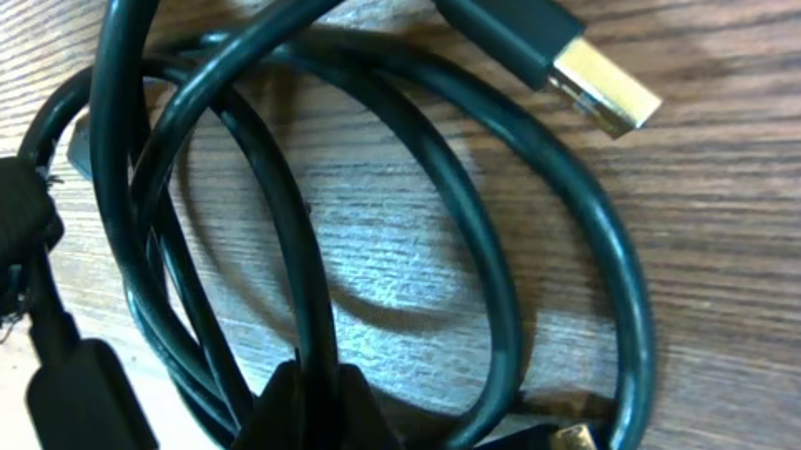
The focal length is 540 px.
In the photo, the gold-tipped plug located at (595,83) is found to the right of the gripper.
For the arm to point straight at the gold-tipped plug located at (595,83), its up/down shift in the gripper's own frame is fifty-six millimetres up.
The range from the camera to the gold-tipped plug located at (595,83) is sixty-five millimetres.
